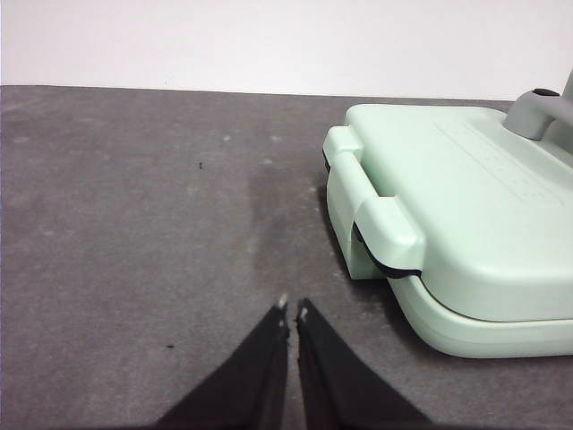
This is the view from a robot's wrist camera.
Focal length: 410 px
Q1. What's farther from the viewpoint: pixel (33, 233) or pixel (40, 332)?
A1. Pixel (33, 233).

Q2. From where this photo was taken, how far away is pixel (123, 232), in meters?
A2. About 0.344 metres.

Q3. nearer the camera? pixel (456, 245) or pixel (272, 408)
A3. Pixel (272, 408).

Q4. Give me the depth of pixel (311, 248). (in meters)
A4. About 0.344 metres.

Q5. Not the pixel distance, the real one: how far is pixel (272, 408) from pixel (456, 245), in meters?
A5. About 0.158 metres.

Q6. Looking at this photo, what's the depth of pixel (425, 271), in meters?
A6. About 0.231 metres.

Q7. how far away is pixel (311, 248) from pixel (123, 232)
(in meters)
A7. About 0.159 metres.

